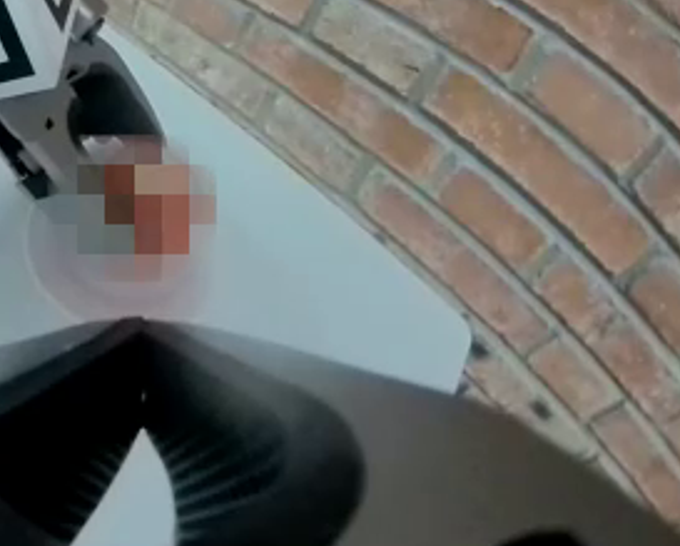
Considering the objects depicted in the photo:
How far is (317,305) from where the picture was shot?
12.96 inches

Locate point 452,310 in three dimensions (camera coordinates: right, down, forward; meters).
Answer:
(0.113, 0.039, 0.424)

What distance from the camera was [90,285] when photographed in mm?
220

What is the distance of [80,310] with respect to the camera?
20.8 cm

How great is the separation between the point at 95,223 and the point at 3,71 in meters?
0.099

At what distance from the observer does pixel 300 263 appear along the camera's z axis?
0.343 m

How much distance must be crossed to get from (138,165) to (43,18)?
4.78 inches

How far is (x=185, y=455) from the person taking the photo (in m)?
0.104

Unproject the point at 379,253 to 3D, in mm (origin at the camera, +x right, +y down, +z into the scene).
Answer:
(40, -19, 411)

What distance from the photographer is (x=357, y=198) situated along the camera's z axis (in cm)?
40.5

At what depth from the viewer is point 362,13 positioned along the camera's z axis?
29.7 centimetres

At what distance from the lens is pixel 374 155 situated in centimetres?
37.2

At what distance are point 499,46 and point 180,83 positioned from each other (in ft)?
1.137

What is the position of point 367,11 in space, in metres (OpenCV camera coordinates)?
(0.042, -0.219, 0.294)

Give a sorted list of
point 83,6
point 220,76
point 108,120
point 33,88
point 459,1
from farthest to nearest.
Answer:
point 220,76 → point 459,1 → point 108,120 → point 83,6 → point 33,88

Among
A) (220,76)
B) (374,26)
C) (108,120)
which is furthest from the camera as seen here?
(220,76)

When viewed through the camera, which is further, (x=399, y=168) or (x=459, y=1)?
(x=399, y=168)

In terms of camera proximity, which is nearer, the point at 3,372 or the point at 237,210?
the point at 3,372

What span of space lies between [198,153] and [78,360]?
1.023 feet

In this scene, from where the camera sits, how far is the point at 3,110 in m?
0.098

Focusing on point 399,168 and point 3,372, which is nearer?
point 3,372

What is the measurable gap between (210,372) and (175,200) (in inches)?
5.91

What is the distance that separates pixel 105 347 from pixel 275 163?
1.119 ft
